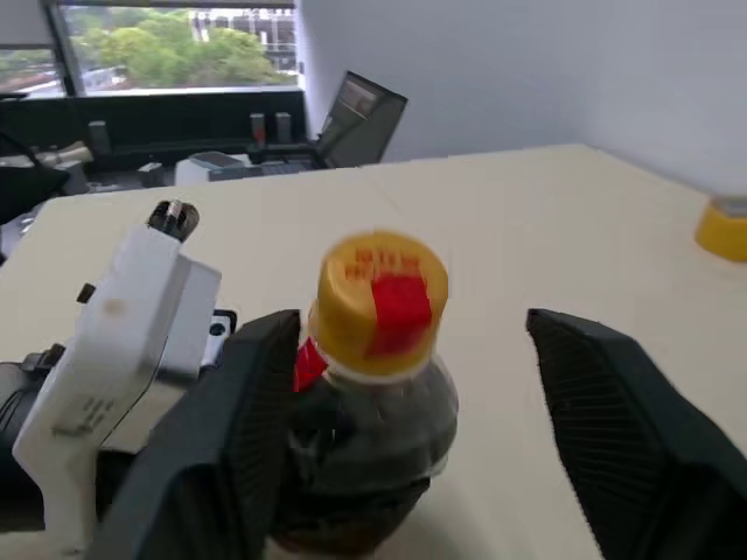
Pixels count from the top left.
Tell me the width of the yellow cap at pixel 375,320 in the real world. Tell me briefly.

The yellow cap at pixel 375,320: about 0.027m.

Okay, the bottle versus the yellow cap at pixel 375,320: which one's closer to the camera? Tell me briefly.

Closer: the yellow cap

How much distance separates the camera from the laptop at pixel 364,117? Tell me briefly.

Somewhere near 0.924m.

